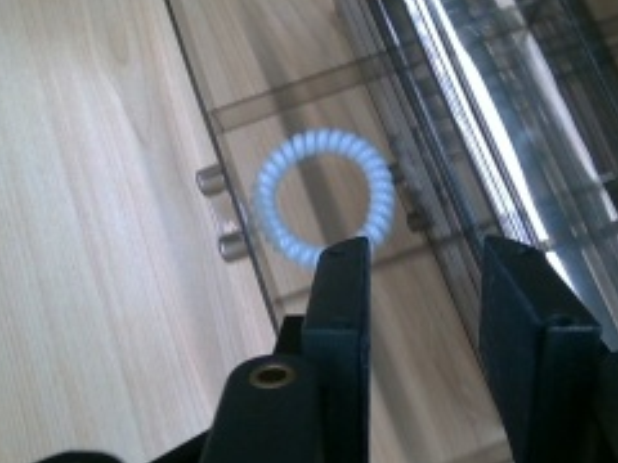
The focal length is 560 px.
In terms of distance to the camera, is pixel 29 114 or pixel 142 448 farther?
pixel 29 114

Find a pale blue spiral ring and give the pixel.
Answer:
(325, 199)

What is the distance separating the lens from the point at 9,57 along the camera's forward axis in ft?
1.035

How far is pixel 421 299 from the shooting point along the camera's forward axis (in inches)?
10.59

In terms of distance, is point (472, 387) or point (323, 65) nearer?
point (472, 387)

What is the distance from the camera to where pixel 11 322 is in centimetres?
28.3

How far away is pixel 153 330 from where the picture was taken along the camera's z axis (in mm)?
277

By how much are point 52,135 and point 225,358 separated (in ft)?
0.477

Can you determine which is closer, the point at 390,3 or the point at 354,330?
the point at 354,330

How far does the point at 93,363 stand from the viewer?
276 mm

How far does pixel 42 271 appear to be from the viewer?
0.288m

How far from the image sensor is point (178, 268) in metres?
0.283

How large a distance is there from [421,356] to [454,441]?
42 mm

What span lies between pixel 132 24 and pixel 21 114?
0.074 meters

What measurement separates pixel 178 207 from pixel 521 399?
0.772 feet

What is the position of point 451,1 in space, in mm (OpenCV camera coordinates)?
(54, -86, 205)

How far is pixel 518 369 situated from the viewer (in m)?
0.079

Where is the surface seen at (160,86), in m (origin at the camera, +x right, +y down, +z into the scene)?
(-0.076, -0.076, 0.306)
